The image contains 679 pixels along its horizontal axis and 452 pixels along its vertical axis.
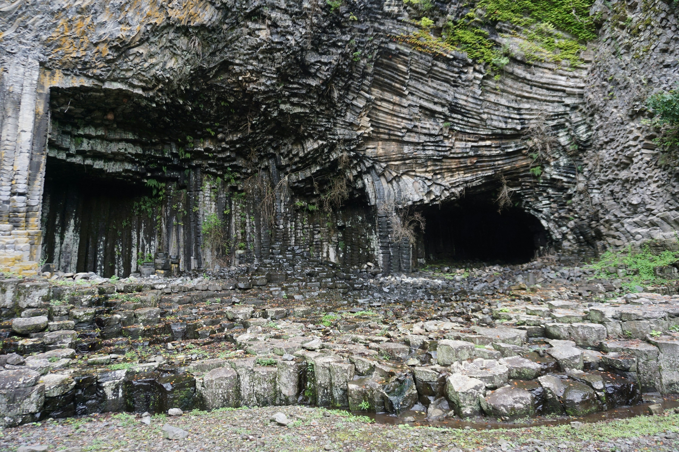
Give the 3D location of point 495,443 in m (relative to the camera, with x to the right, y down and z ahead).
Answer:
(1.38, 1.92, 3.14)

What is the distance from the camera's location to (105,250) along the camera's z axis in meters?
13.7

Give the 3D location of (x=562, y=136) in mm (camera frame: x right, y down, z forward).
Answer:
(8528, -3402, 13578)

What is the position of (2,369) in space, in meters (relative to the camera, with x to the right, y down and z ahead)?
(-3.85, 1.64, 4.06)

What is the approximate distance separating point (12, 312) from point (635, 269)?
1465 centimetres

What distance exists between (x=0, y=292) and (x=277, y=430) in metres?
6.32

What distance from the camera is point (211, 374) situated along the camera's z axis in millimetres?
4207

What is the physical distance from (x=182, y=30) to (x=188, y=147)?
4.36 meters

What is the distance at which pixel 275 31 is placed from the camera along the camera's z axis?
11.6 m

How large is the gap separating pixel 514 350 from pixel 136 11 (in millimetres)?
12687

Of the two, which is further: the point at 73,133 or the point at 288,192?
the point at 288,192

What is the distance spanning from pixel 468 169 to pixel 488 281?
4731mm

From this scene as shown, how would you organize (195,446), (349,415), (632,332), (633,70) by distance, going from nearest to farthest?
(195,446)
(349,415)
(632,332)
(633,70)

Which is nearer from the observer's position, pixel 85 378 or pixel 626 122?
pixel 85 378

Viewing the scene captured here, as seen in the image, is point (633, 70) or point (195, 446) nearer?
point (195, 446)

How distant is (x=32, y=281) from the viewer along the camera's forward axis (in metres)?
7.28

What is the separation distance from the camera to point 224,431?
3418 millimetres

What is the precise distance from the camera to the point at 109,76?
34.4 ft

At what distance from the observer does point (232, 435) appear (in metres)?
3.33

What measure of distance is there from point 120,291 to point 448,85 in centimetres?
1284

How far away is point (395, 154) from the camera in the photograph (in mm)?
14500

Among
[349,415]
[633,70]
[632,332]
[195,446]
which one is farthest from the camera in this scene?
[633,70]

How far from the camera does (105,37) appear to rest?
10109 mm
